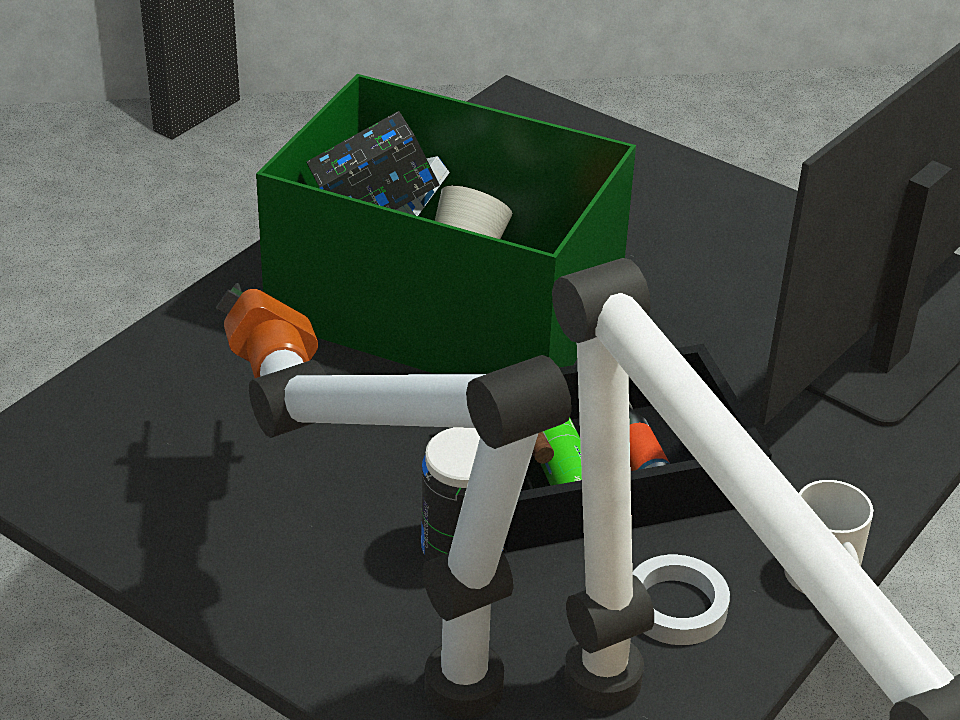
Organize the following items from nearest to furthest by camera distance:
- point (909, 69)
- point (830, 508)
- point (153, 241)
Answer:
point (830, 508) < point (153, 241) < point (909, 69)

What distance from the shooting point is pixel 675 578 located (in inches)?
74.00

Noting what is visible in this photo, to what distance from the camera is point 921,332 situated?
7.263 feet

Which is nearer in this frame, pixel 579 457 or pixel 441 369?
pixel 579 457

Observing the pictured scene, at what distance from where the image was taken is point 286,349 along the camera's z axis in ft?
5.83

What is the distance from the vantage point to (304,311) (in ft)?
7.12

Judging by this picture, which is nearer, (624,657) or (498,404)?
(498,404)

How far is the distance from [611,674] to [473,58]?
260.5 centimetres

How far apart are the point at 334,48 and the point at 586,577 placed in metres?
2.59

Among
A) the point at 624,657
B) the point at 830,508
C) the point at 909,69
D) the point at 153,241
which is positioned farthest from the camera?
the point at 909,69

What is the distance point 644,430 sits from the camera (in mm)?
1999

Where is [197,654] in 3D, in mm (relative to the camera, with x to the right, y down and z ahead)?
(-289, 302, 1807)

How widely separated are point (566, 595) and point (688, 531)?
0.17 metres

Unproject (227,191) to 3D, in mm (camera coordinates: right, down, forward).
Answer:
(-542, -362, 3784)

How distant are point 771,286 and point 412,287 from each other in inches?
20.13

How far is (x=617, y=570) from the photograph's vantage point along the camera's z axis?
165.3 cm

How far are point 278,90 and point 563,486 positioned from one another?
2418mm

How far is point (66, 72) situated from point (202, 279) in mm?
1906

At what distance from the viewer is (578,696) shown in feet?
5.70

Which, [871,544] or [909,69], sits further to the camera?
[909,69]

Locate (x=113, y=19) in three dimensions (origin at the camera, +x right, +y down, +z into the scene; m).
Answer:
(-0.818, -0.760, 3.936)

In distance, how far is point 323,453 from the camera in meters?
2.02

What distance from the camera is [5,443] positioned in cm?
201.9
